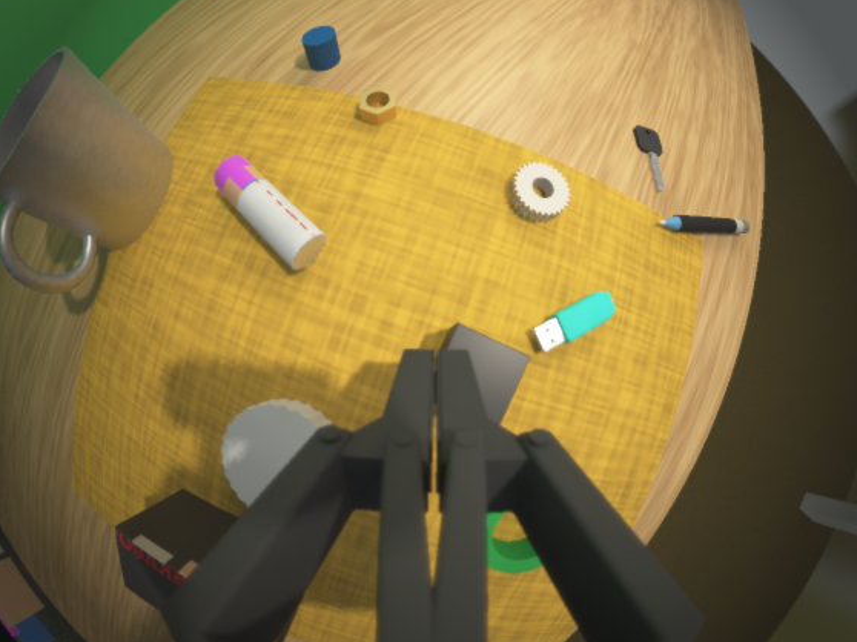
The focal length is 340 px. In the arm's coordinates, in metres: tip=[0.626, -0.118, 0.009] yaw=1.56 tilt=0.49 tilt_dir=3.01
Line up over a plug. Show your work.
Plug: pixel (575, 321)
Where the gripper would land: (429, 368)
Offset right in the image: about 0.066 m
Offset up in the image: about 0.022 m
Image right, in the arm's axes = (cos(yaw), sin(yaw)) = (cos(1.56), sin(1.56)) = (0.011, 1.000)
Image up, in the arm's axes = (-sin(yaw), cos(yaw)) = (-1.000, 0.011)
Move = offset right * image right + offset up * image up = 0.066 * (0.011, 1.000) + 0.022 * (-1.000, 0.011) = (-0.021, 0.066) m
Target = tip + move = (0.626, -0.118) + (-0.021, 0.066) = (0.605, -0.052) m
Distance to move = sqrt((-0.021)^2 + 0.066^2) = 0.069 m
Lined up already (within 0.02 m)? 0.069 >= 0.02, so no
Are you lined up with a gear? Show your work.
Gear: pixel (542, 182)
Where the gripper would land: (429, 368)
Offset right in the image: about 0.056 m
Offset up in the image: about 0.094 m
Image right, in the arm's axes = (cos(yaw), sin(yaw)) = (cos(1.56), sin(1.56)) = (0.011, 1.000)
Image up, in the arm's axes = (-sin(yaw), cos(yaw)) = (-1.000, 0.011)
Move = offset right * image right + offset up * image up = 0.056 * (0.011, 1.000) + 0.094 * (-1.000, 0.011) = (-0.093, 0.057) m
Target = tip + move = (0.626, -0.118) + (-0.093, 0.057) = (0.533, -0.061) m
Distance to move = sqrt((-0.093)^2 + 0.057^2) = 0.109 m
Lined up (within 0.02 m)? 0.109 >= 0.02, so no
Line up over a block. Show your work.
Block: pixel (489, 366)
Where the gripper would land: (429, 368)
Offset right in the image: about 0.021 m
Offset up in the image: about 0.002 m
Image right, in the arm's axes = (cos(yaw), sin(yaw)) = (cos(1.56), sin(1.56)) = (0.011, 1.000)
Image up, in the arm's axes = (-sin(yaw), cos(yaw)) = (-1.000, 0.011)
Move = offset right * image right + offset up * image up = 0.021 * (0.011, 1.000) + 0.002 * (-1.000, 0.011) = (-0.002, 0.021) m
Target = tip + move = (0.626, -0.118) + (-0.002, 0.021) = (0.624, -0.097) m
Distance to move = sqrt((-0.002)^2 + 0.021^2) = 0.021 m
Lined up already (within 0.02 m)? 0.021 >= 0.02, so no
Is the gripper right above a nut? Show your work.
Nut: pixel (375, 99)
Where the gripper would land: (429, 368)
Offset right in the image: about -0.035 m
Offset up in the image: about 0.144 m
Image right, in the arm's axes = (cos(yaw), sin(yaw)) = (cos(1.56), sin(1.56)) = (0.011, 1.000)
Image up, in the arm's axes = (-sin(yaw), cos(yaw)) = (-1.000, 0.011)
Move = offset right * image right + offset up * image up = -0.035 * (0.011, 1.000) + 0.144 * (-1.000, 0.011) = (-0.144, -0.033) m
Target = tip + move = (0.626, -0.118) + (-0.144, -0.033) = (0.482, -0.151) m
Distance to move = sqrt((-0.144)^2 + (-0.033)^2) = 0.148 m
Lined up (within 0.02 m)? 0.148 >= 0.02, so no
